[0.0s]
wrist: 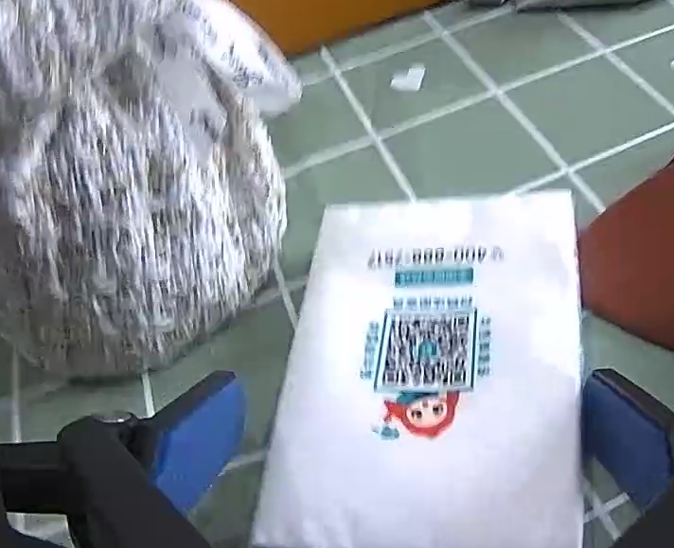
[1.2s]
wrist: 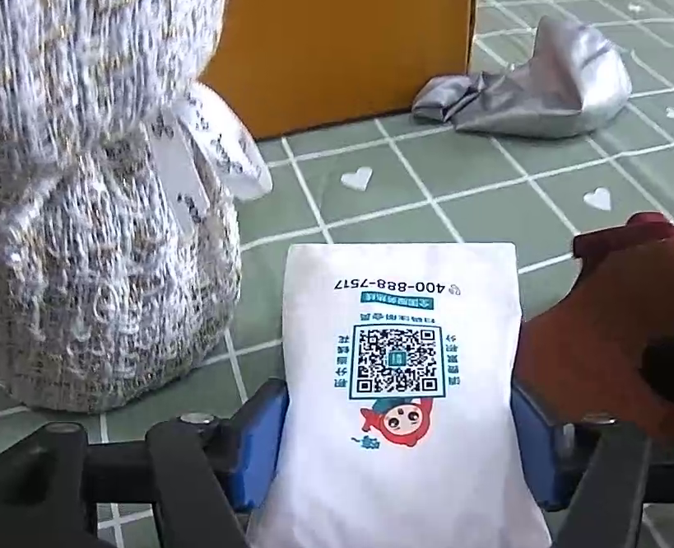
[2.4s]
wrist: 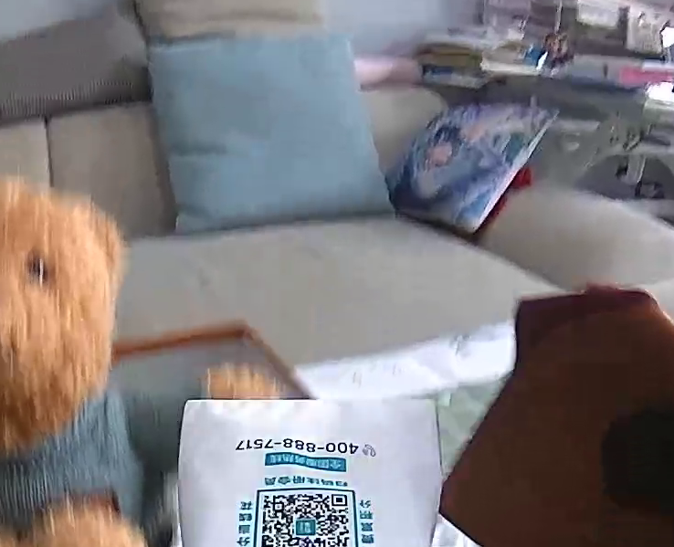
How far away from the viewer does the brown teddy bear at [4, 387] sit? About 22.9 cm from the camera.
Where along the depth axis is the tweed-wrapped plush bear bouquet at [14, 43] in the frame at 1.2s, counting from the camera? Depth: 9.2 cm.
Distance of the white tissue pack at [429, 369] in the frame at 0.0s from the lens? I'd estimate 14.2 cm.
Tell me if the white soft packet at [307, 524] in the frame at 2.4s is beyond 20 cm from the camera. Nope.
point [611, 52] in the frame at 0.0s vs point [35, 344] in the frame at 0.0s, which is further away The more distant is point [611, 52] in the frame at 0.0s.
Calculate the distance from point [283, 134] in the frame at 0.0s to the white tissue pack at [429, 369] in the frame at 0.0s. Roughly 13.9 cm in a straight line.
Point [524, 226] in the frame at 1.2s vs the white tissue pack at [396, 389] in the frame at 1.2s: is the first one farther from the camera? Yep.
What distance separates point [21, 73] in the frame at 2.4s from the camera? It's roughly 124.8 cm from the lens.
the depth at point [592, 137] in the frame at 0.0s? Approximately 21.6 cm.
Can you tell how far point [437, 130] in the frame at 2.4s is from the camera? Estimated at 142.5 cm.
